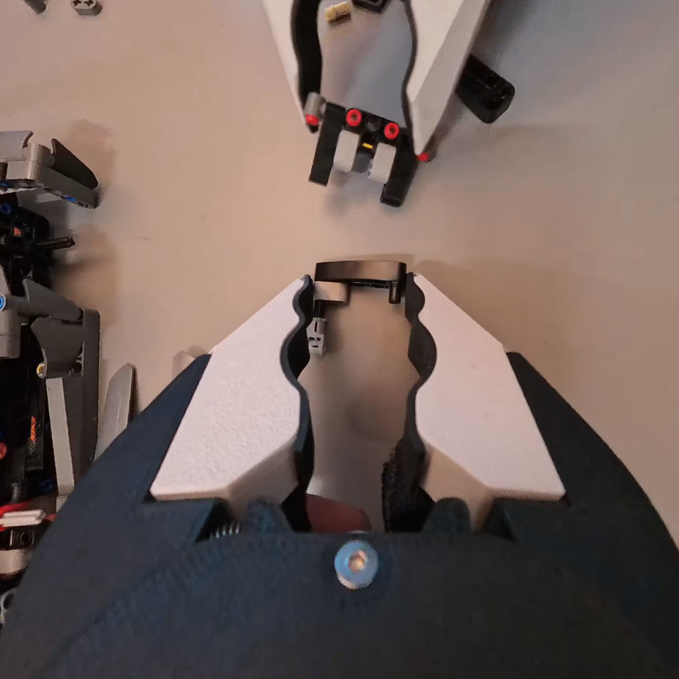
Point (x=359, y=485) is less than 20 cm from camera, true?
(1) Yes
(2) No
(1) Yes
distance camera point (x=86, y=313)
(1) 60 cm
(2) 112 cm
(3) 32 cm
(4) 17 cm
(4) 17 cm
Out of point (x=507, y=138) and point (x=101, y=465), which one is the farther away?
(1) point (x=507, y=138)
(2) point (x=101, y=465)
(1) point (x=507, y=138)
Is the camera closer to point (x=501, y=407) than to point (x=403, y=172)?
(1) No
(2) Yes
(2) Yes
